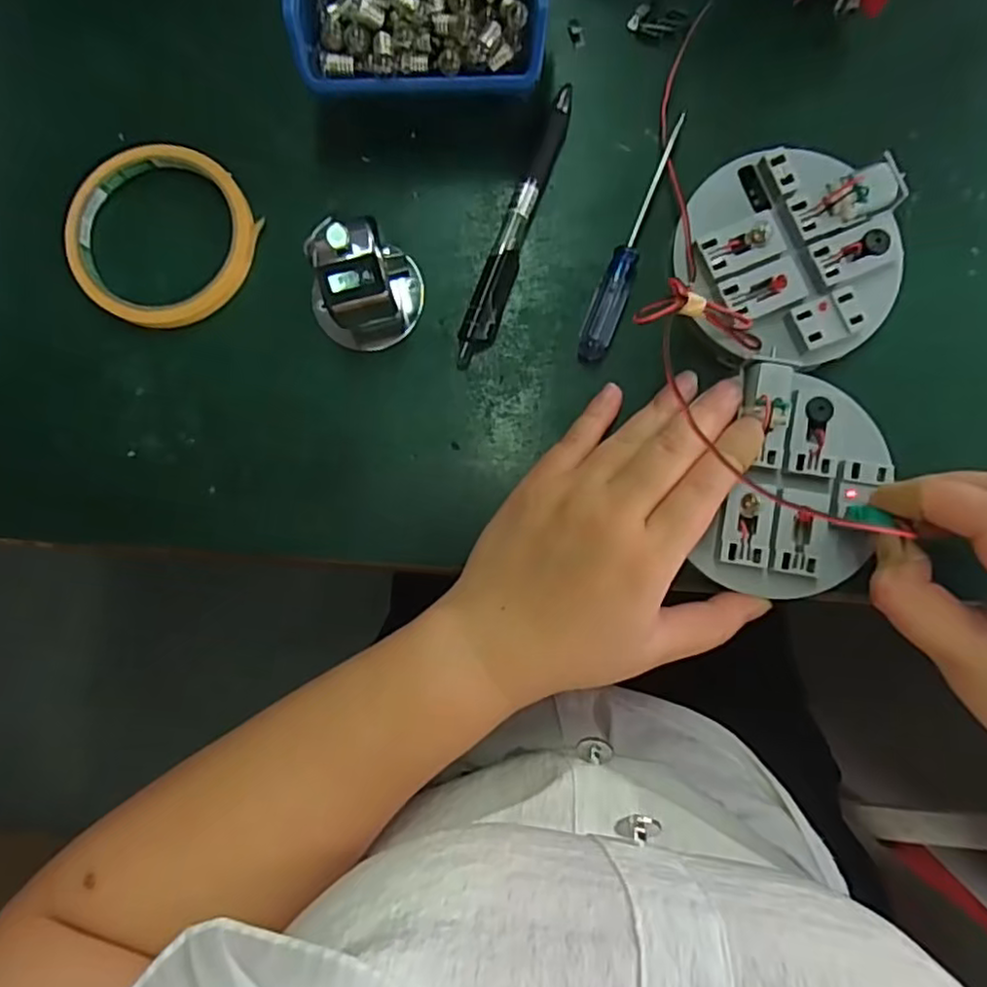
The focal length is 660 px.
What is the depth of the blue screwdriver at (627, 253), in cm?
32.2
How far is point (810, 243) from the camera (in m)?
0.297
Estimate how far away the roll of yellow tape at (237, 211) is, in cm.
33.0
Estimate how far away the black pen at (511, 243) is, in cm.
32.6
